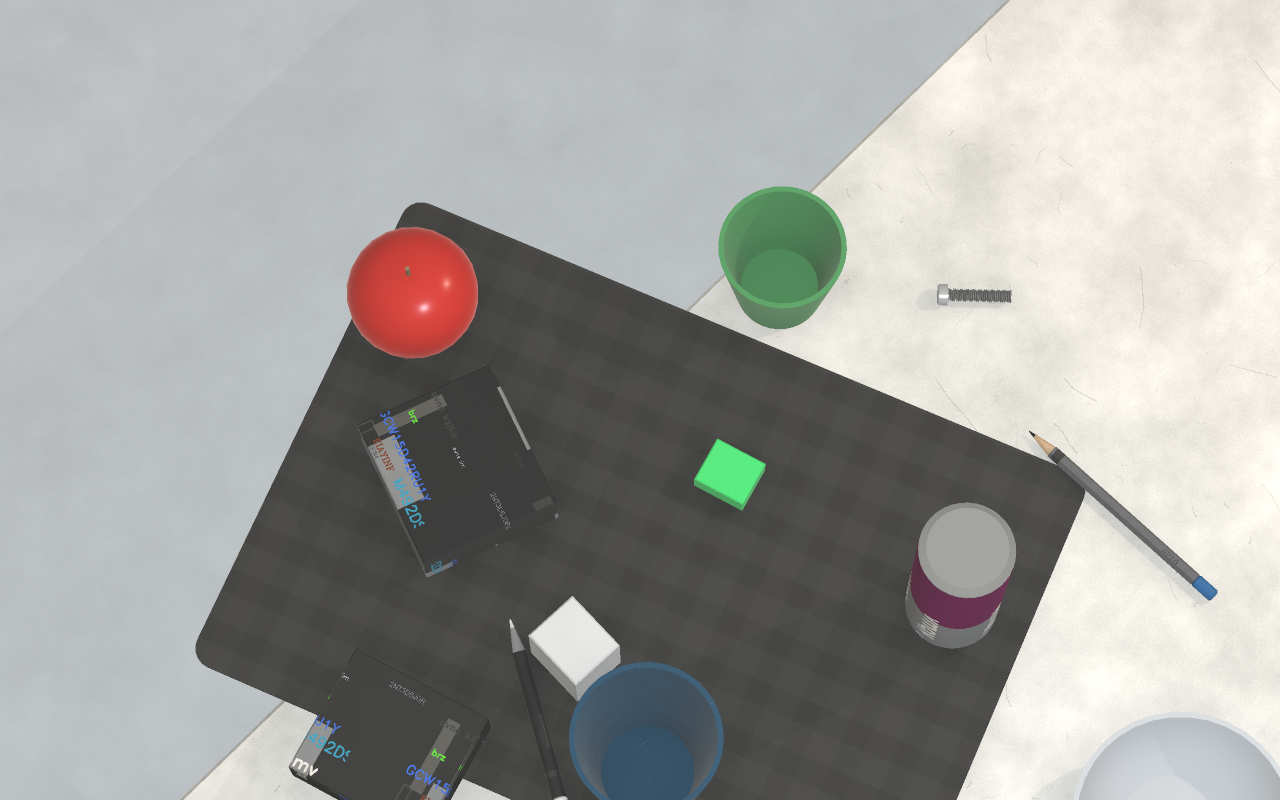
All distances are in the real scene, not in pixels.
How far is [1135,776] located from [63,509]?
114.7 centimetres

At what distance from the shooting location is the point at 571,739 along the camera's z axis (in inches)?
82.86

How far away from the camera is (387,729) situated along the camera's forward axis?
7.160 feet

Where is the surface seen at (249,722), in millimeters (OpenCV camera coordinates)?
(-303, 250, 3018)

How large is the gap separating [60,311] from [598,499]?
97.8cm

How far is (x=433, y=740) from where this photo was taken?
2.181 metres

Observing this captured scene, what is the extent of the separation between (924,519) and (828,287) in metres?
0.149

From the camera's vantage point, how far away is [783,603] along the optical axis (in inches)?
87.79

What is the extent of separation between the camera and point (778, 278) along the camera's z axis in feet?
7.488

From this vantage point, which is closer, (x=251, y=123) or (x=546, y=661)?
(x=546, y=661)

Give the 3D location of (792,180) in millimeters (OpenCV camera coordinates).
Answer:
(123, -177, 3138)

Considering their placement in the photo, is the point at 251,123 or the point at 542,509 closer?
the point at 542,509

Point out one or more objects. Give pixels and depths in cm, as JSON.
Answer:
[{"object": "can", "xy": [959, 574], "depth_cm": 209.6}, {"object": "pencil", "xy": [1127, 519], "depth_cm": 223.7}]

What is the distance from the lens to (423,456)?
2.219 meters

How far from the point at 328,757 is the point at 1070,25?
0.624 meters

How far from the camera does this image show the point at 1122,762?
2187 millimetres

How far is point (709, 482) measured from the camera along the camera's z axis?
2.234 m

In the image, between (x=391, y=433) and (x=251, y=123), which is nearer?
(x=391, y=433)
